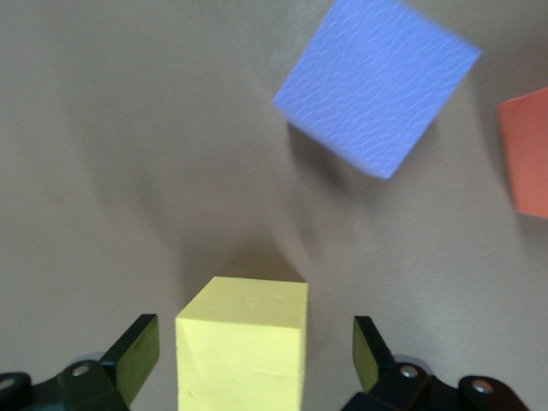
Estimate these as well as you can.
Q: Estimate depth: the point at [270, 20]. Reply in plain English.
A: The depth of the point at [270, 20] is 197 mm.
Q: Estimate depth: the point at [232, 218]. Reply in plain English.
A: The depth of the point at [232, 218] is 215 mm.
Q: Estimate depth: the point at [138, 201]. Reply in plain English.
A: The depth of the point at [138, 201] is 224 mm.
Q: Estimate depth: the point at [407, 390]. Reply in plain English.
A: The depth of the point at [407, 390] is 96 mm.
